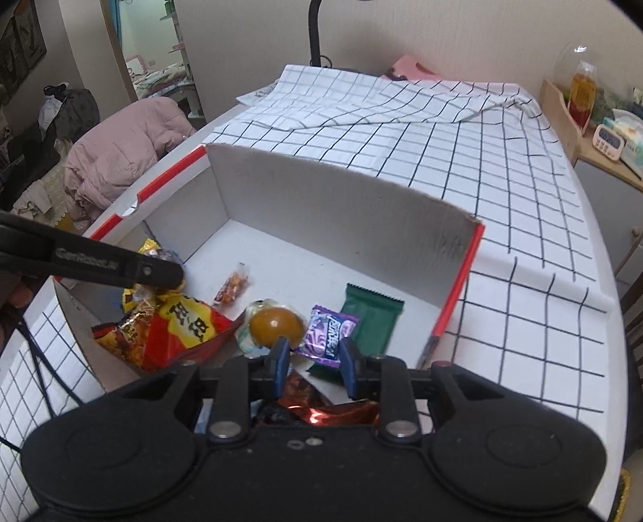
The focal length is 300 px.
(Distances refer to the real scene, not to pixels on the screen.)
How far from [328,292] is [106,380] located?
0.671 feet

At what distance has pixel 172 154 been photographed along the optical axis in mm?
533

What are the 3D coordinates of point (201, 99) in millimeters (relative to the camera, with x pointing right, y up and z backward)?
(-489, 754, -1069)

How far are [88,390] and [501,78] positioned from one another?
1.088 meters

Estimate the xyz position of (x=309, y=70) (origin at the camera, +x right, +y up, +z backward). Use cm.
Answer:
(-1.3, 52.0, -63.9)

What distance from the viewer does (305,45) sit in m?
0.755

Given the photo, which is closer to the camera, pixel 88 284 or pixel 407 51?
pixel 88 284

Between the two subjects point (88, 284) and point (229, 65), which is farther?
point (229, 65)

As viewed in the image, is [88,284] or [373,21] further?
[373,21]

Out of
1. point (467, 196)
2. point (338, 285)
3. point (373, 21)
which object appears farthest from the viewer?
point (373, 21)

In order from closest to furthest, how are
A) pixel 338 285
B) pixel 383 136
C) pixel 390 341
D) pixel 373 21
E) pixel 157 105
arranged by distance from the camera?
pixel 390 341, pixel 338 285, pixel 383 136, pixel 373 21, pixel 157 105

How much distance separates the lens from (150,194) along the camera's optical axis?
0.254 metres

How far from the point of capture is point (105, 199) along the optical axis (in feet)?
2.637

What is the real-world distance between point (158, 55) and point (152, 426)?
4.485m

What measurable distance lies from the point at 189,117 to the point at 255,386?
3.339m

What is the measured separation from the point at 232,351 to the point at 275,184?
157 millimetres

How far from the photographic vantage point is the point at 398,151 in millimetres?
438

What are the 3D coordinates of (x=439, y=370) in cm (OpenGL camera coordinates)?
(4.0, -3.1, -8.6)

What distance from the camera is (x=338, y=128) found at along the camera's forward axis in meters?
0.503

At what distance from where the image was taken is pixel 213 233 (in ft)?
1.159

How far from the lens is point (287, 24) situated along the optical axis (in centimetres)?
70.8

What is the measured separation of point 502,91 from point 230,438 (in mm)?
753

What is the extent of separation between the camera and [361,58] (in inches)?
28.98
